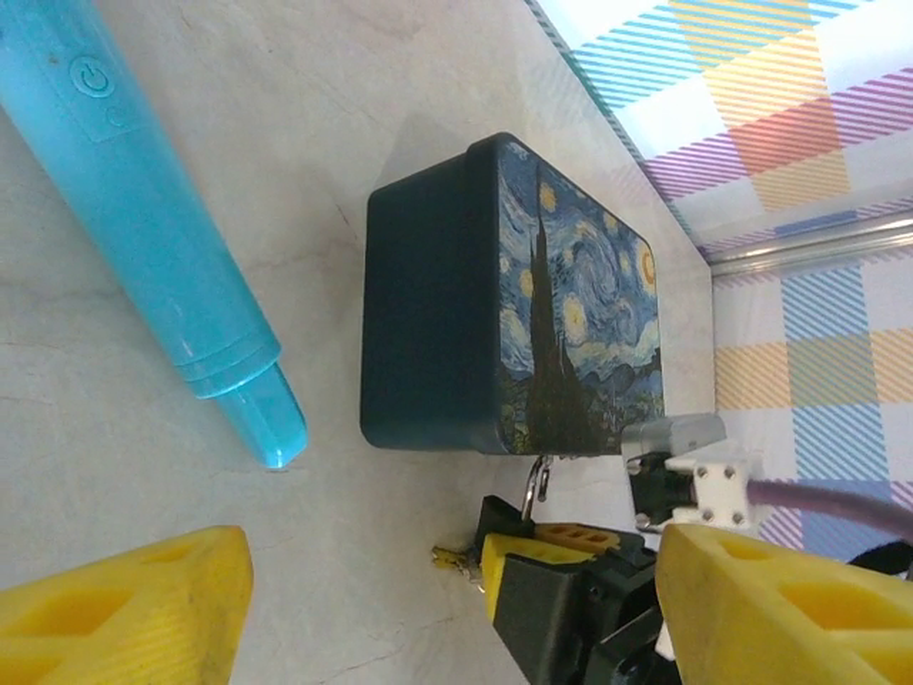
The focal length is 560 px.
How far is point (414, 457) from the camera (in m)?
0.269
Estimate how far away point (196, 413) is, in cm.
19.0
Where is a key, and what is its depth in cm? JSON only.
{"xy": [457, 561], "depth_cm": 27.6}
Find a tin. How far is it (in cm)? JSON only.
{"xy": [572, 301], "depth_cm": 24.9}
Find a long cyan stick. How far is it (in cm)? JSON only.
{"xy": [157, 243], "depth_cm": 15.8}
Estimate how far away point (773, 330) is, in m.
0.733
